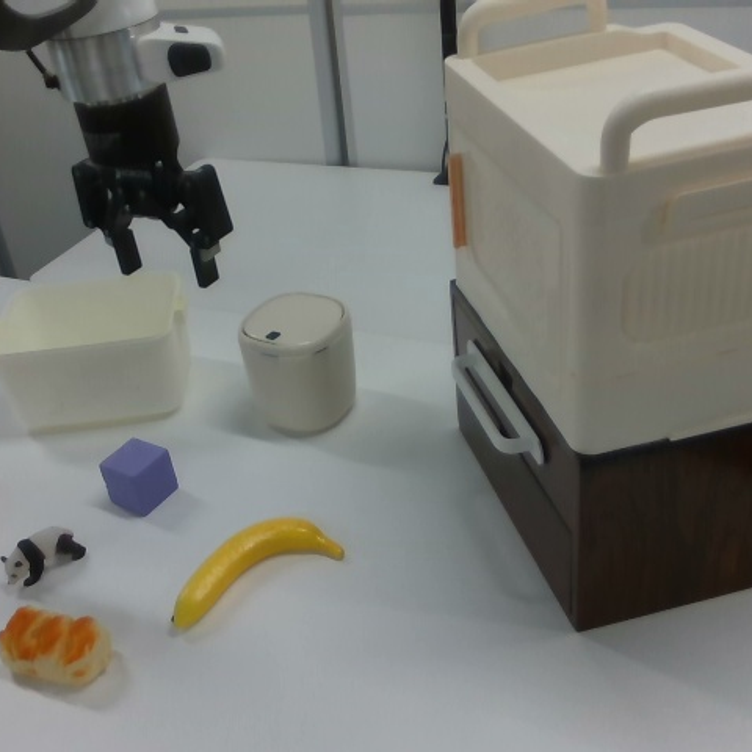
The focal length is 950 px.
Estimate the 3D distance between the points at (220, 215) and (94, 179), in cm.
12.6
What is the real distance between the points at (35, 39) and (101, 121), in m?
0.095
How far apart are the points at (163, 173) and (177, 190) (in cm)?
2.6
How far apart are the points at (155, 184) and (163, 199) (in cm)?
1.4
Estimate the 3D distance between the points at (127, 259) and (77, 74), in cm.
18.9
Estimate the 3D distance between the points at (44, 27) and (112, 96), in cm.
9.4
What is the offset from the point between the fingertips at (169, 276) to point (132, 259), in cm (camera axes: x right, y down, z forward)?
-3.7, -1.7, 1.8
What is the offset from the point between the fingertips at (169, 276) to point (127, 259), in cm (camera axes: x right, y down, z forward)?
-4.0, -1.7, 1.3
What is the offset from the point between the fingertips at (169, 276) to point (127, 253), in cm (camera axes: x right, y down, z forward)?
-4.0, -2.2, 1.1
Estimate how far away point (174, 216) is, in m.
0.778
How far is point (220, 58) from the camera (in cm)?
73.1
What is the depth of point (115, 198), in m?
0.798
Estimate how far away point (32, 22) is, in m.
0.629
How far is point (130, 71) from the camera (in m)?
0.711
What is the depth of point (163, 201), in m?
0.780
